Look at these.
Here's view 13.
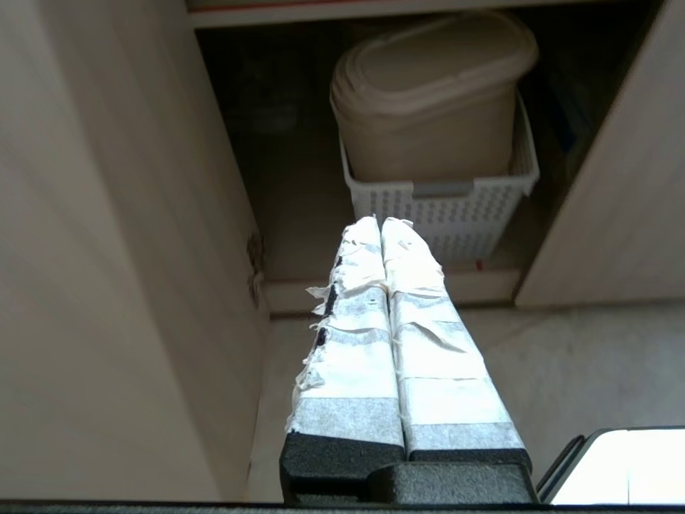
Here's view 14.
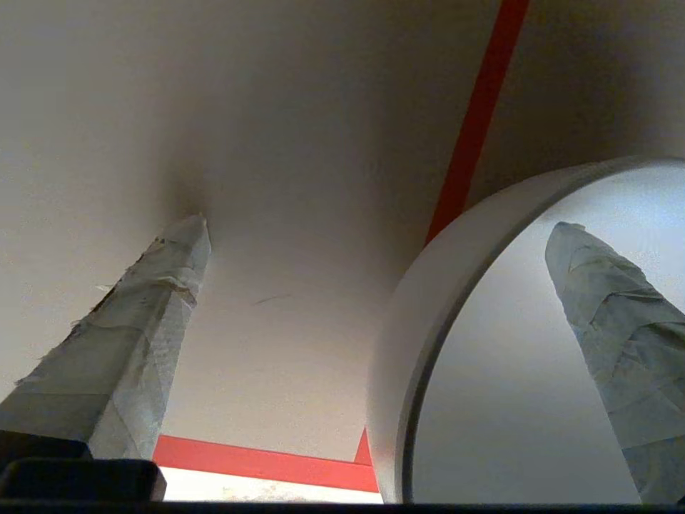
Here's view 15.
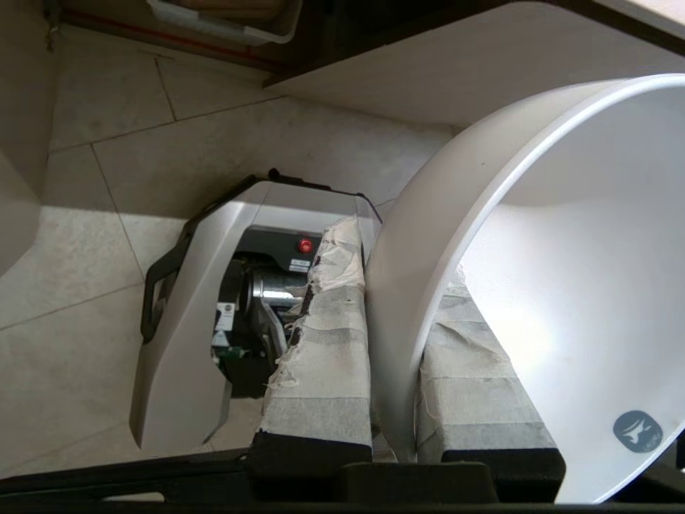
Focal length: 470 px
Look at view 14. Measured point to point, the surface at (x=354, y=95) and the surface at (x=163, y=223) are 5.7 centimeters apart.
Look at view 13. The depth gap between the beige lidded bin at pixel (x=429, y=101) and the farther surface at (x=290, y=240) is 27.6 centimeters.
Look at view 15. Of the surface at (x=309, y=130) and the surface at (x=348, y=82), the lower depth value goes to the surface at (x=348, y=82).
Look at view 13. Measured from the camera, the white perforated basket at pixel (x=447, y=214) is 66.0 centimeters away.
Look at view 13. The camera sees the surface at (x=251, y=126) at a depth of 97.9 centimeters.
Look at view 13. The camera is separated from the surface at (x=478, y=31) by 54.8 centimeters.
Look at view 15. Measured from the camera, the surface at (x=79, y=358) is 105.2 centimeters away.
